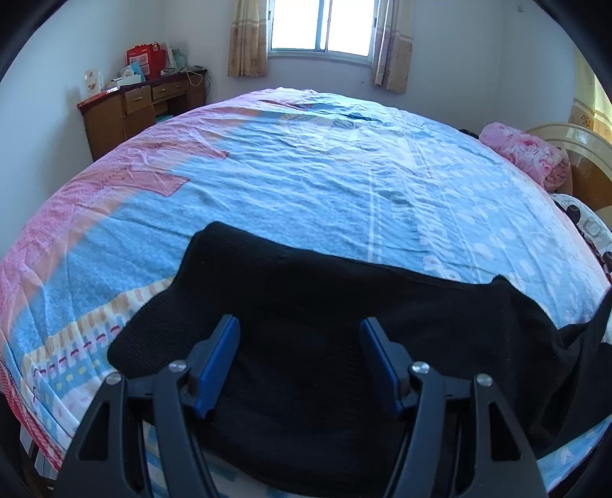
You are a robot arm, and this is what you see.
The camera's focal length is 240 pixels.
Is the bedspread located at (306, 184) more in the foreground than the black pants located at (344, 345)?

No.

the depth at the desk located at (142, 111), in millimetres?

The depth is 1134 mm.

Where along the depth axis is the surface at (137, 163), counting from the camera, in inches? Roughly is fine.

Estimated at 10 in.

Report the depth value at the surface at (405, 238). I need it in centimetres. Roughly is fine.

Maybe 21 cm.

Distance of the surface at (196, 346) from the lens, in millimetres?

83 mm.

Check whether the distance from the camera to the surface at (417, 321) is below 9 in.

Yes.

